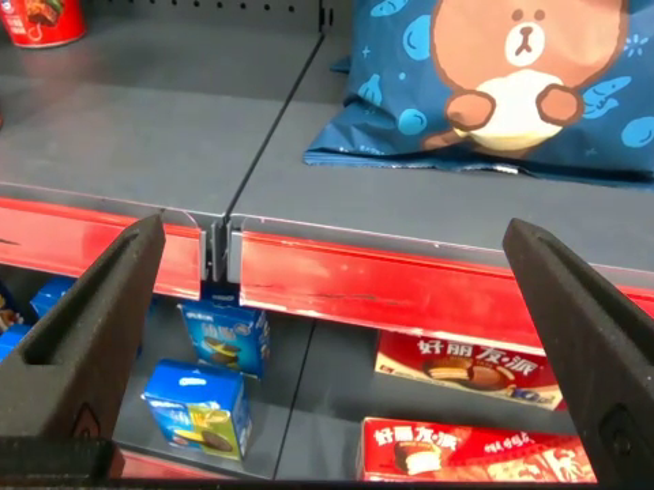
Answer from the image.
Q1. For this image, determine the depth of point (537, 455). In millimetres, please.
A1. 469 mm

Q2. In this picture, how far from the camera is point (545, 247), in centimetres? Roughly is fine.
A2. 11 cm

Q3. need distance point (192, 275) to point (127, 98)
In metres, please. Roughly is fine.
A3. 0.17 m

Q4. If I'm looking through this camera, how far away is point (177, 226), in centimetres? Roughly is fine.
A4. 25 cm

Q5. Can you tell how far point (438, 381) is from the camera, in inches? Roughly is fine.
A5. 24 in

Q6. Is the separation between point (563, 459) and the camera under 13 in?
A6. no

